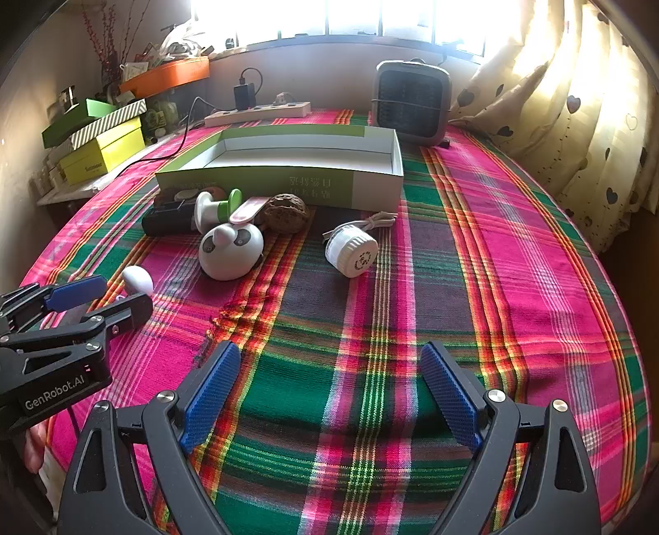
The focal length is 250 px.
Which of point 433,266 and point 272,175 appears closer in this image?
point 433,266

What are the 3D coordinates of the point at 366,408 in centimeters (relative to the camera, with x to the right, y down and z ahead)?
(1.7, 5.8, 10.0)

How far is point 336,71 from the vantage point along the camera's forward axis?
50.2cm

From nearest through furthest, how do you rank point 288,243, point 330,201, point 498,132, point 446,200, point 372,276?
point 372,276 → point 288,243 → point 330,201 → point 446,200 → point 498,132

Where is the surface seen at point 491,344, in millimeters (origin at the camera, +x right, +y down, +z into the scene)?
(93, 39, 118)

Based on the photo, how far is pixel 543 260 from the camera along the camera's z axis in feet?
0.541

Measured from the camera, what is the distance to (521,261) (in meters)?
0.163

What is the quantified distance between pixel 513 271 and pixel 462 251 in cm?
4.6

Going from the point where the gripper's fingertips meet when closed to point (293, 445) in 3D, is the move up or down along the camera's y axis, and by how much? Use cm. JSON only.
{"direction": "down", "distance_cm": 3.5}

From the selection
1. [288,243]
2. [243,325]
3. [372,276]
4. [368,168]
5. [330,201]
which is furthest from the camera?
[368,168]

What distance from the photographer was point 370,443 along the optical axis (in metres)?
0.089

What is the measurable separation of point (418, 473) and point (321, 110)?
658mm

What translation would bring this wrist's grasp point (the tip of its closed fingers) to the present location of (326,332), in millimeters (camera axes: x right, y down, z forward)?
(-1, -8, -1)

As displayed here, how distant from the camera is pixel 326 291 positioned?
0.147 m

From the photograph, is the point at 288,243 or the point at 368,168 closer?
the point at 288,243

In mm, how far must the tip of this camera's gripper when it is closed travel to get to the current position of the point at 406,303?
50

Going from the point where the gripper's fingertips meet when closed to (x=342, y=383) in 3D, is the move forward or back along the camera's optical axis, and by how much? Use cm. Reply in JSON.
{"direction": "back", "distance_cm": 2.0}

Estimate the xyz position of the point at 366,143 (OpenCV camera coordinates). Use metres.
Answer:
(0.048, -0.166, 0.284)

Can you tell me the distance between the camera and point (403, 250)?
0.171 metres

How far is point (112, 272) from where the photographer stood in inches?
6.34

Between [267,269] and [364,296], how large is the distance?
0.209ft

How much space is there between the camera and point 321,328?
13.0 centimetres

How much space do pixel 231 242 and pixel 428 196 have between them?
0.181 m

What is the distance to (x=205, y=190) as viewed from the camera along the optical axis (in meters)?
0.198

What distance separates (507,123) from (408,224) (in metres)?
0.529

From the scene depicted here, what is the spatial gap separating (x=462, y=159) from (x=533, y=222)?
0.533ft

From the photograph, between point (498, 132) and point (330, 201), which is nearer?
point (330, 201)
